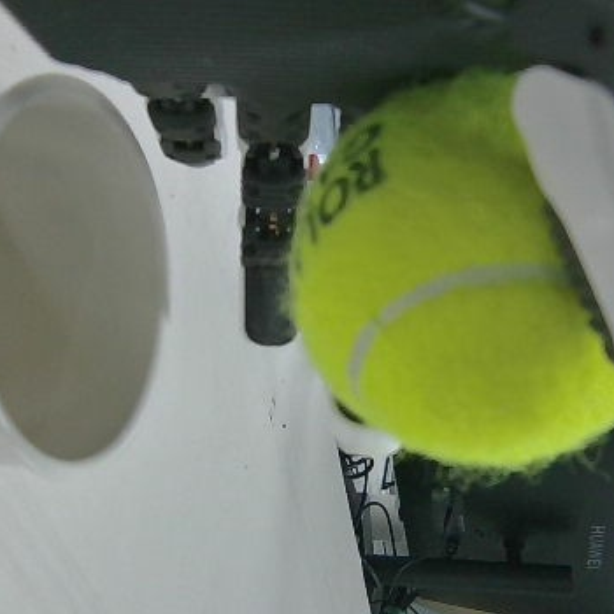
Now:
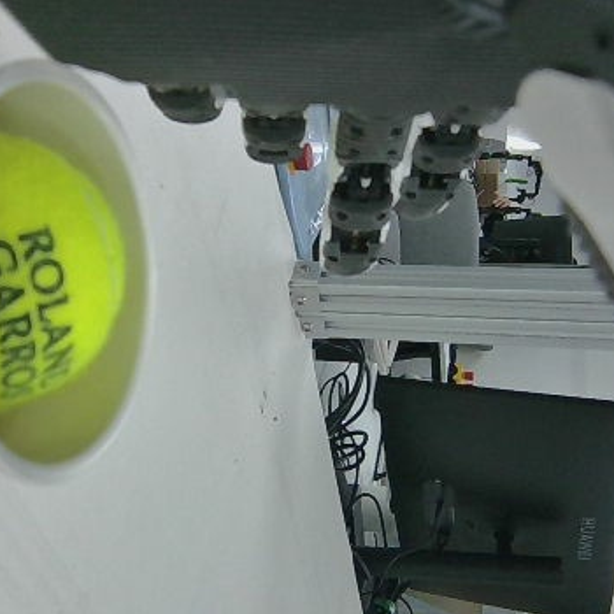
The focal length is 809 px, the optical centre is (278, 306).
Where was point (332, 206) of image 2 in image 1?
moved
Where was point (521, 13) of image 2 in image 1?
on the gripper
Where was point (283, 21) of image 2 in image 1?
on the gripper
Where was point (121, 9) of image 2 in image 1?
on the gripper
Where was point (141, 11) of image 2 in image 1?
on the gripper
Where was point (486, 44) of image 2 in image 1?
on the gripper
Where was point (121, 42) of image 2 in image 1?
on the gripper
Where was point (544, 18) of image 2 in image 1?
on the gripper
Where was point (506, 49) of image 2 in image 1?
on the gripper
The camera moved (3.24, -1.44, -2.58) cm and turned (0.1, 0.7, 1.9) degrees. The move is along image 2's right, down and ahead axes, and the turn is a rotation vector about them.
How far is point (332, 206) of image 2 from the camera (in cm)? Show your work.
In image 1: it moved, so can't triangulate
Depth by eye: about 24.8 cm
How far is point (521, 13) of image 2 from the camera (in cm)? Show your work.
In image 1: it moves with the camera, so can't triangulate
Depth by eye: about 8.9 cm
